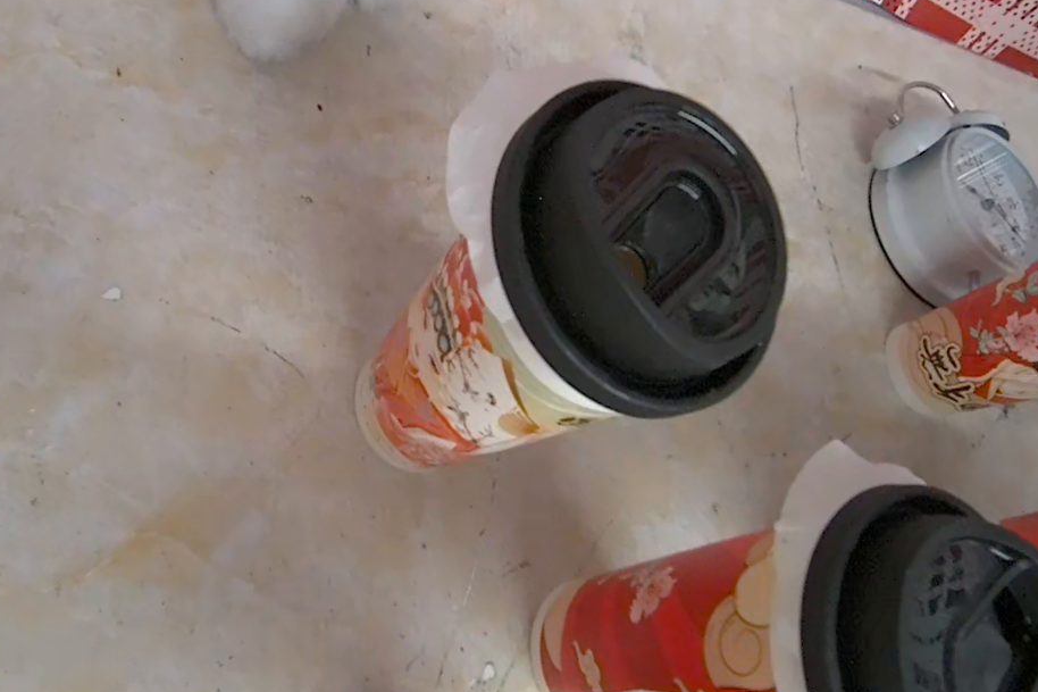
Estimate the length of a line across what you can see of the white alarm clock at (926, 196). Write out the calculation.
Real size ≈ 11.2 cm
Edges: (874, 226), (1012, 149)
Apparent size = sqrt((1012 - 874)^2 + (226 - 149)^2) = 158 px
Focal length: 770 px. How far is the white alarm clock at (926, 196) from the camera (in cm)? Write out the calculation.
Depth = focal length * real size / apparent size = 770 * 11.2 / 158 = 54.6 cm
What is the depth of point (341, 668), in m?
0.312
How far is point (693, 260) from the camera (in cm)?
19.7
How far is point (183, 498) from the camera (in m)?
0.309
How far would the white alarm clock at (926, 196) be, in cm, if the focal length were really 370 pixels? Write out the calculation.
Depth = focal length * real size / apparent size = 370 * 11.2 / 158 = 26.2 cm
